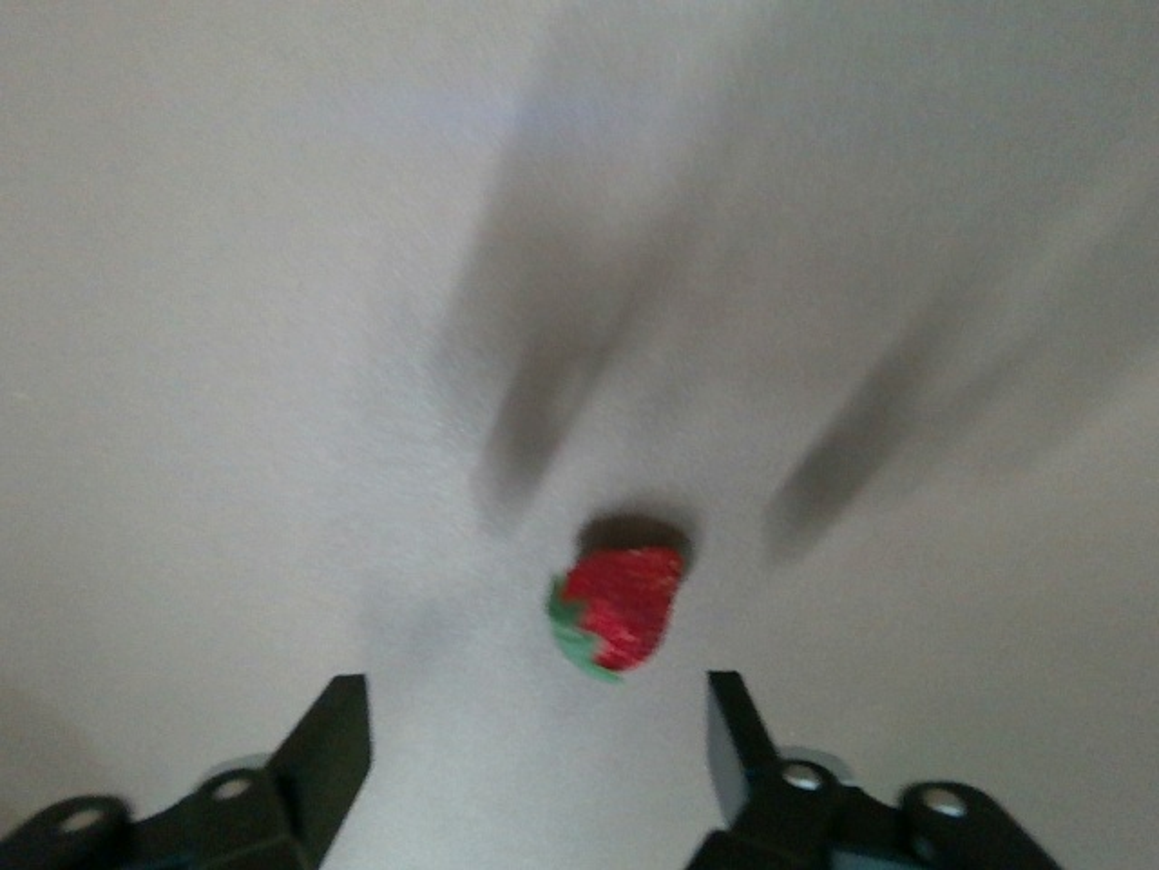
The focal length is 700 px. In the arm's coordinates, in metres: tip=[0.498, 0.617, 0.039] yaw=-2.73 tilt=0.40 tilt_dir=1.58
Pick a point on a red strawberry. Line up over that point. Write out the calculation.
Red strawberry: at (609, 608)
Going straight down, the gripper lands at: (549, 650)
Offset right in the image ~ 0.015 m
Offset up in the image ~ 0.015 m
Image right, in the arm's axes = (cos(yaw), sin(yaw)) = (cos(-2.73), sin(-2.73)) = (-0.916, -0.400)
Image up, in the arm's axes = (-sin(yaw), cos(yaw)) = (0.400, -0.916)
Move = offset right * image right + offset up * image up = 0.015 * (-0.916, -0.400) + 0.015 * (0.400, -0.916) = (-0.008, -0.020) m
Goal = tip + move = (0.498, 0.617) + (-0.008, -0.020) = (0.490, 0.597) m
Distance to move = sqrt((-0.008)**2 + (-0.020)**2) = 0.022 m
Already lined up (within 0.02 m)? 0.022 >= 0.02, so no
